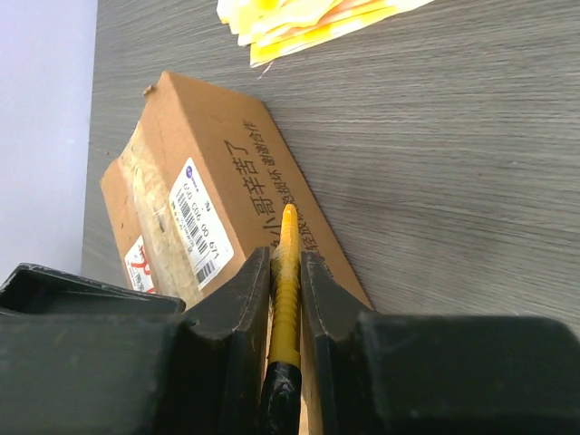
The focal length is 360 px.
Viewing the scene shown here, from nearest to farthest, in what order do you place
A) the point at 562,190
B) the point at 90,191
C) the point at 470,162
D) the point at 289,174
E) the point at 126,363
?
the point at 126,363 → the point at 562,190 → the point at 470,162 → the point at 289,174 → the point at 90,191

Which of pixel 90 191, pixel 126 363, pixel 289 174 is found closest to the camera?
pixel 126 363

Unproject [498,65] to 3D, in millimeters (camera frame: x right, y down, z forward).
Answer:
(115, -84, 194)

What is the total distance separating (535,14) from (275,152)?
0.18 meters

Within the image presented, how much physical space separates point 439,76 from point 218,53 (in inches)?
9.19

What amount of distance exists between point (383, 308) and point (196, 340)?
8.61 inches

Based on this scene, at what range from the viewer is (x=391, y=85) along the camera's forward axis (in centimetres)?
23.6

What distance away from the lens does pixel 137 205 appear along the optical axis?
0.932ft

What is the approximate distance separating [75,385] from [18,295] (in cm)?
17.7

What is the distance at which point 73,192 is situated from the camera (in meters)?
0.66

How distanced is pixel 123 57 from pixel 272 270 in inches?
20.02

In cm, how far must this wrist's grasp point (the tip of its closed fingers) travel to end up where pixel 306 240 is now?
9.1

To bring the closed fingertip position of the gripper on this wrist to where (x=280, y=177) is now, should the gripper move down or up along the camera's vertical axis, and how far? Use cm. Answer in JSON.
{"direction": "up", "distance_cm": 4.8}

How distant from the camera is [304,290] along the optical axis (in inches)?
3.90

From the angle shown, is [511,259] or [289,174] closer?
[511,259]

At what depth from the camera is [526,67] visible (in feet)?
0.61

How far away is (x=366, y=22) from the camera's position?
0.25 metres

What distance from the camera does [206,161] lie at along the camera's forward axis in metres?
0.22

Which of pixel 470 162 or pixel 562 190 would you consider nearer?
pixel 562 190

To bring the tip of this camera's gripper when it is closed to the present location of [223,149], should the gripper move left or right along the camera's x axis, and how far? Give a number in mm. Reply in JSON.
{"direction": "left", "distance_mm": 43}

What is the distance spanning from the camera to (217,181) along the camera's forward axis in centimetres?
21.8

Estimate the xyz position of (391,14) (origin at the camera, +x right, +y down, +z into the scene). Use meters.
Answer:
(0.066, -0.134, 0.234)

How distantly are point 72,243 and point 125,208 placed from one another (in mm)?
475

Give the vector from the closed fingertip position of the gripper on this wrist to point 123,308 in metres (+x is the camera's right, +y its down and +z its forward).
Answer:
(-0.079, 0.026, 0.022)

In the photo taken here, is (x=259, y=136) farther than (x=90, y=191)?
No

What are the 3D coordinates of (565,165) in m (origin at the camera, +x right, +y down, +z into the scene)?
(0.136, -0.026, 0.175)

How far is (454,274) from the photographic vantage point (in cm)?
21.0
